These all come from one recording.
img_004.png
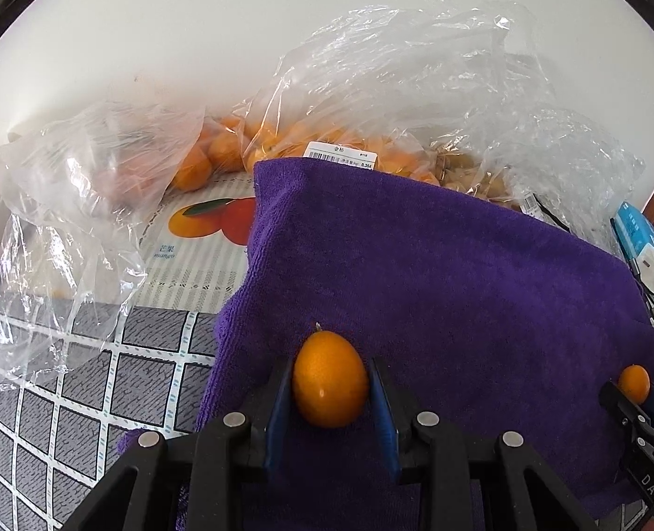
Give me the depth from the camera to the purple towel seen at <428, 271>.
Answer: 17.5 centimeters
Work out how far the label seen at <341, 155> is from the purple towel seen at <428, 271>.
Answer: 11.0 centimeters
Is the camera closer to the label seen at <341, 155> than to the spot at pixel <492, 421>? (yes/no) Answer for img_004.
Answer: no
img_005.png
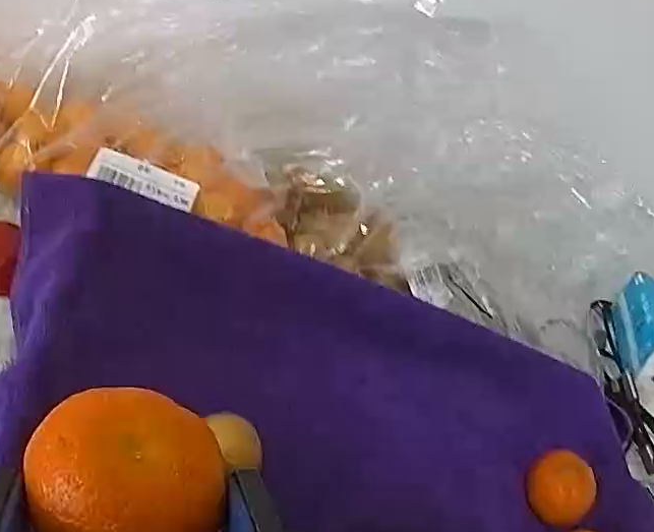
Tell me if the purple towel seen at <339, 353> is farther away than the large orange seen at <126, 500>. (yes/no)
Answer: yes
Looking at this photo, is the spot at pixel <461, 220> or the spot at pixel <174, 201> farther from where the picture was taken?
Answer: the spot at pixel <461, 220>
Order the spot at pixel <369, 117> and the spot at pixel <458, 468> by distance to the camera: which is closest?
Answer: the spot at pixel <458, 468>
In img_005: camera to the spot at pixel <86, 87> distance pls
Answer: 30.7 centimeters
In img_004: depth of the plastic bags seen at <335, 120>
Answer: 22.5 centimeters
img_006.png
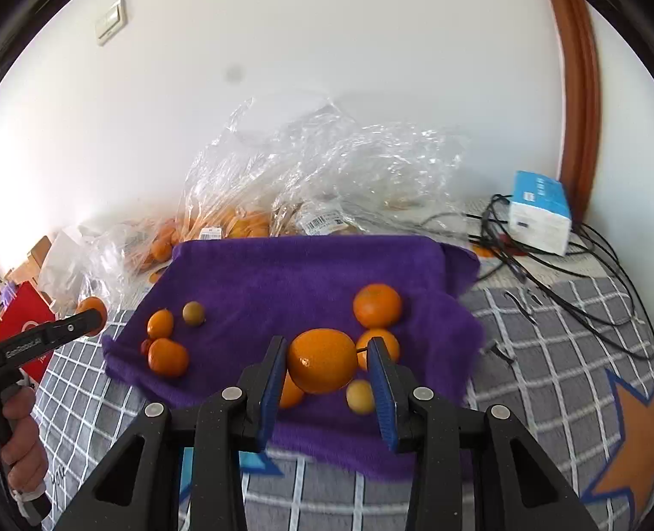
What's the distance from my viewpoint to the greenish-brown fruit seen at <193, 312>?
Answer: 25.8 centimeters
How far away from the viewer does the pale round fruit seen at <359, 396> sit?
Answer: 16.4 centimeters
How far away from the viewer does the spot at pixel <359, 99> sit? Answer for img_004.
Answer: 22.2 centimeters
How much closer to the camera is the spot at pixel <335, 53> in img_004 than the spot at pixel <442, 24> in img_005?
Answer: 19.7 centimeters
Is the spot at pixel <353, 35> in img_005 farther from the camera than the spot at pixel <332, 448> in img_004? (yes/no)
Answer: yes
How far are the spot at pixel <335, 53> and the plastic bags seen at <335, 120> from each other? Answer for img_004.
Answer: 6.6 centimeters
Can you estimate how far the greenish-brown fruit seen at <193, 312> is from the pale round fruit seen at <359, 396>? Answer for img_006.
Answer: 19.7 centimeters
